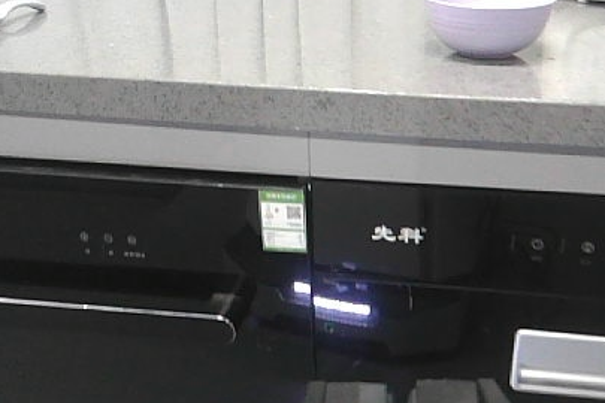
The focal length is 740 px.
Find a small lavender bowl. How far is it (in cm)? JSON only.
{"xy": [489, 20], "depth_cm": 70.7}
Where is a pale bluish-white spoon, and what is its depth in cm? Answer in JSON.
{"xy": [0, 14], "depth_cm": 82.7}
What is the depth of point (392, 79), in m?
0.684
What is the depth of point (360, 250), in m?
0.731
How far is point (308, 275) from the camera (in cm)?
74.6
